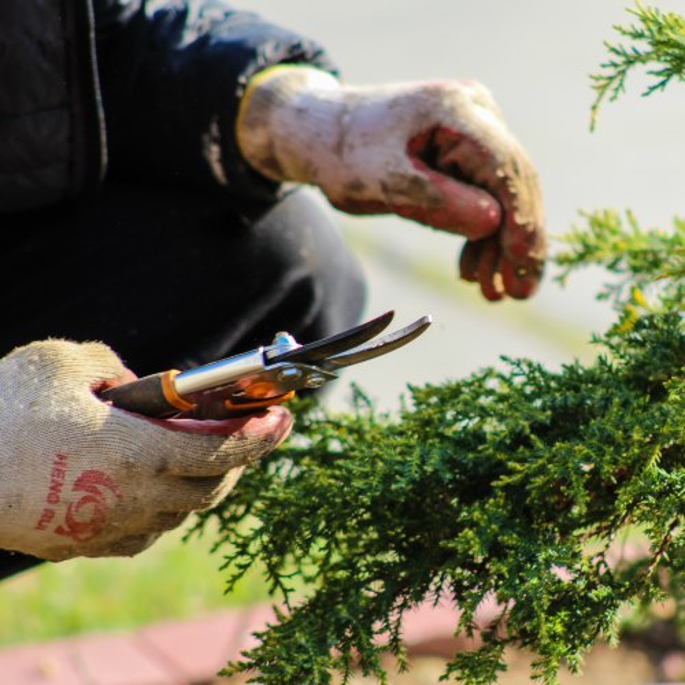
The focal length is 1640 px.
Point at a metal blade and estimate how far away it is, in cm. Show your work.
Location: (336, 343)
Edge pixels: (270, 363), (393, 315)
Span in pixels = √((393 - 270)² + (363 - 315)²) = 132 px
True span ≈ 5.6 cm
Distance from the camera = focal length × true span / span in pixels = 1640 × 5.6 / 132 = 69.6 cm
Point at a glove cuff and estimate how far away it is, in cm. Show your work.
Location: (288, 121)
Edge pixels: (267, 177), (307, 66)
Span in pixels = √((307 - 267)² + (177 - 66)²) = 118 px
True span ≈ 6.5 cm
Distance from the camera = focal length × true span / span in pixels = 1640 × 6.5 / 118 = 90.3 cm
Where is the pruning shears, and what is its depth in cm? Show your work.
Location: (262, 371)
Edge pixels: (103, 399), (429, 325)
Span in pixels = √((429 - 103)² + (399 - 325)²) = 334 px
True span ≈ 14.2 cm
Distance from the camera = focal length × true span / span in pixels = 1640 × 14.2 / 334 = 69.7 cm
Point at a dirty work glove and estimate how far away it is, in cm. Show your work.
Location: (404, 162)
Edge pixels: (248, 88), (541, 228)
Span in pixels = √((541 - 248)² + (228 - 88)²) = 325 px
True span ≈ 16.7 cm
Distance from the camera = focal length × true span / span in pixels = 1640 × 16.7 / 325 = 84.3 cm
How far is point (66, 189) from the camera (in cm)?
93.7
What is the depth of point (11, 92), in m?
0.893
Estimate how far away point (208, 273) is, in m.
0.987
